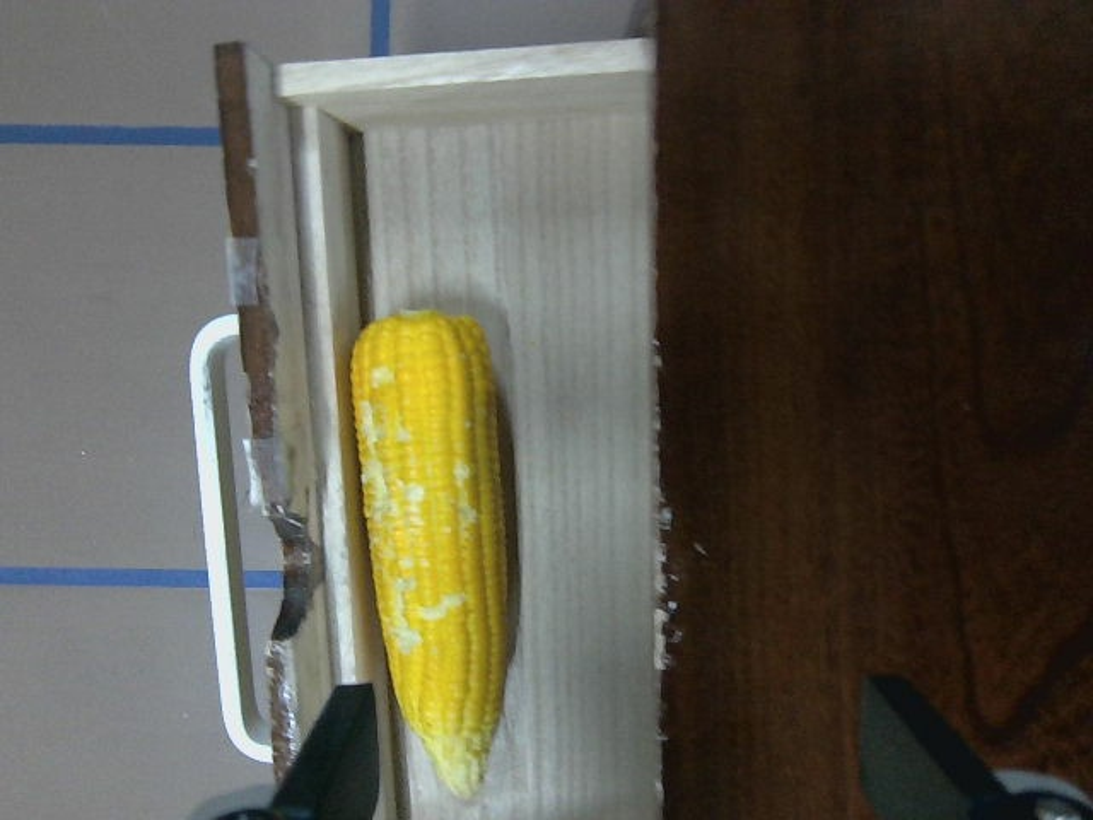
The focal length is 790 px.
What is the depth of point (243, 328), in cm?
24.1
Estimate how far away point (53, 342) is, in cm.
43.1
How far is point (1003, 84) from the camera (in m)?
0.216
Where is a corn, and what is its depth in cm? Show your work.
Position in the image: (422, 376)
Endpoints: (372, 560), (502, 549)
Span in pixels = √((502 - 372)² + (560 - 549)²) = 130 px
Real span ≈ 4.6 cm
Distance from the camera = focal length × real span / span in pixels = 790 × 4.6 / 130 = 28.0 cm
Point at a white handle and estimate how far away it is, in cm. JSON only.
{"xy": [202, 371], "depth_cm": 28.2}
